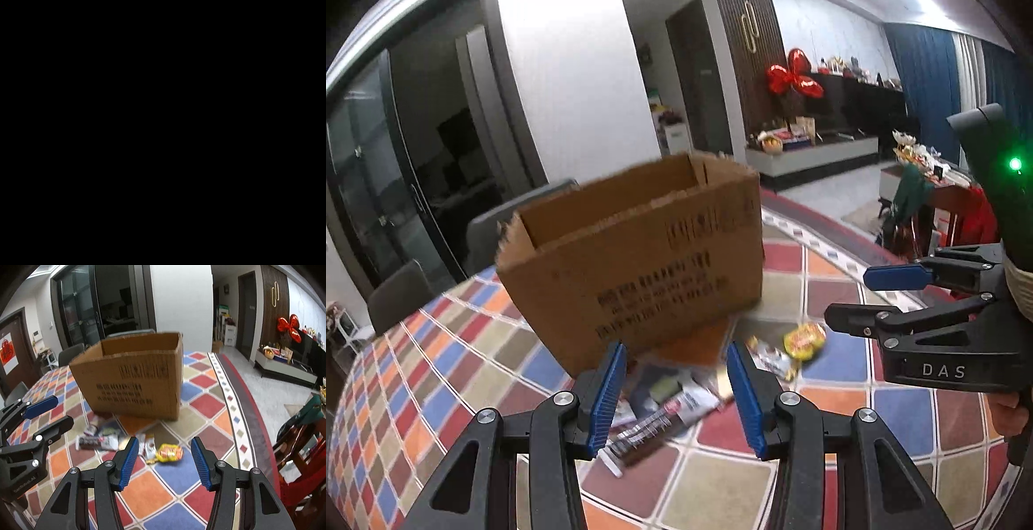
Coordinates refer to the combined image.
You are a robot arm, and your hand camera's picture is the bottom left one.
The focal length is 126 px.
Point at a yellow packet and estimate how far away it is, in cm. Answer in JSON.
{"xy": [170, 452], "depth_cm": 19.8}
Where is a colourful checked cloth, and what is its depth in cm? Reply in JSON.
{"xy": [154, 489], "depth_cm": 16.8}
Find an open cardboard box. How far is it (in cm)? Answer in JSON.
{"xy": [132, 379], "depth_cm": 20.3}
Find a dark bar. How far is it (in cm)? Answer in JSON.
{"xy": [87, 441], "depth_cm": 22.1}
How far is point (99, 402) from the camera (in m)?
0.268
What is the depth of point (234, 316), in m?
2.329
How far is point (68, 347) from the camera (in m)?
1.429
